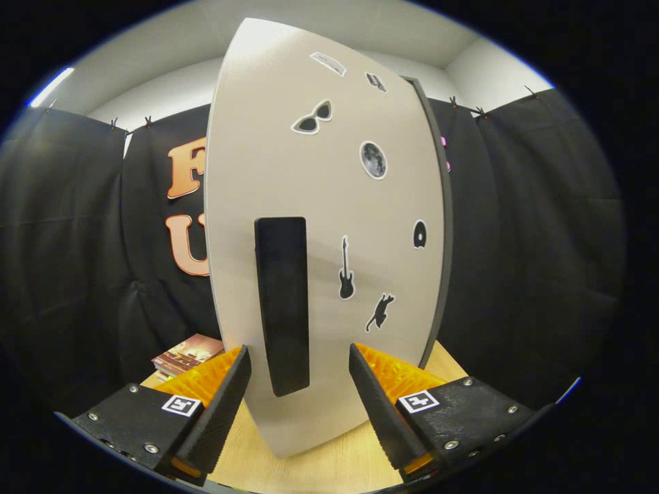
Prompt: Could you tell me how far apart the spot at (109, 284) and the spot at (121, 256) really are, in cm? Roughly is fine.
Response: approx. 17 cm

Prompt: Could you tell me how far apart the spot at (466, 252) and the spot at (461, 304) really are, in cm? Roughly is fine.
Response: approx. 25 cm

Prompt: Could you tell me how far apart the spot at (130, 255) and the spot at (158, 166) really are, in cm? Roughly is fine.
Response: approx. 51 cm

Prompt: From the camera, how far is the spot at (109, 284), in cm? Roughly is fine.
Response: approx. 65 cm

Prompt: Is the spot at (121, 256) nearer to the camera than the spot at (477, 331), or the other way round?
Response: the spot at (121, 256)

